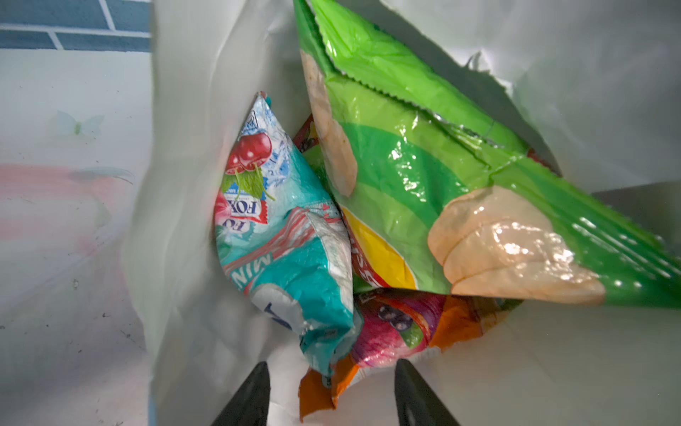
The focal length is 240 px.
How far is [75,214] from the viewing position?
230 millimetres

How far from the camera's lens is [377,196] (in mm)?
98

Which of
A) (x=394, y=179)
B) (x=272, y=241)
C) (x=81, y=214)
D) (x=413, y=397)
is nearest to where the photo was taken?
(x=413, y=397)

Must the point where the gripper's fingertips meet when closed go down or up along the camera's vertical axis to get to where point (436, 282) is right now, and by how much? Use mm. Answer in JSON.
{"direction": "up", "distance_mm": 30}

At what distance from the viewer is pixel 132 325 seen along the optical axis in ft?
0.697

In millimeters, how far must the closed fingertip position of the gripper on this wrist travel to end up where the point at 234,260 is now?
64

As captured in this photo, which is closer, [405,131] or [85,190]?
[405,131]

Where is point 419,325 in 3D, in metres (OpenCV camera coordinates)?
(0.048, 0.047, 0.130)

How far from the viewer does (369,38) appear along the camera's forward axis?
0.299 feet

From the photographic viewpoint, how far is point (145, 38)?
0.327 metres

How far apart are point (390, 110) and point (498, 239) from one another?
0.059 metres

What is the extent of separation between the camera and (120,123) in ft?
0.910

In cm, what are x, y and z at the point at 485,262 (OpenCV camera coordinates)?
(5.8, 1.1, 9.0)

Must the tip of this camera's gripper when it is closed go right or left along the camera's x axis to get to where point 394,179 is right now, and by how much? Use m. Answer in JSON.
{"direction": "right", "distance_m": 0.026}

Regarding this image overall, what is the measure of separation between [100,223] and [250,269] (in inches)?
8.95

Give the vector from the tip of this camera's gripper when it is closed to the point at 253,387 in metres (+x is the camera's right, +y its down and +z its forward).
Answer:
(-0.025, -0.004, -0.016)

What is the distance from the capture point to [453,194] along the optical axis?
0.290 feet

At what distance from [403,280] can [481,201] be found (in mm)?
44

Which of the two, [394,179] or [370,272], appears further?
[370,272]

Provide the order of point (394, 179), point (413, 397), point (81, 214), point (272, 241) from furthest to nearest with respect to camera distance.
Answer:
point (81, 214)
point (272, 241)
point (394, 179)
point (413, 397)

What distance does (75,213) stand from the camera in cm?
23.0

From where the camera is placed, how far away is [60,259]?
0.213 metres

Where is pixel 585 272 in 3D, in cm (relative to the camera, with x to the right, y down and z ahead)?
(8.5, 1.2, 8.0)

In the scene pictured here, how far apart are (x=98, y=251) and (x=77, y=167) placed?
0.299 feet

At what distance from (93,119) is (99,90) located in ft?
0.137

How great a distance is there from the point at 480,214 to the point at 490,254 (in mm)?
15

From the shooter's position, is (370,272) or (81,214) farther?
(81,214)
